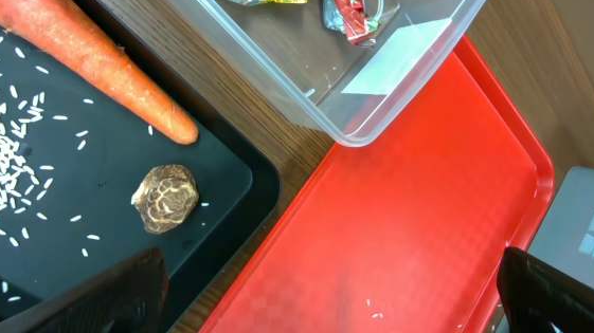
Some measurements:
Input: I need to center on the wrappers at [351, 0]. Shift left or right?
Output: right
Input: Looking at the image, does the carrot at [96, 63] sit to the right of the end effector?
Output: nope
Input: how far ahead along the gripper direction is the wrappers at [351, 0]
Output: 240 millimetres
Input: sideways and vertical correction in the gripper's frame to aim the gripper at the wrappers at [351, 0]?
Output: 13 millimetres to the right / 54 millimetres up
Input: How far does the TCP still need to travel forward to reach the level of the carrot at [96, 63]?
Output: 126 millimetres
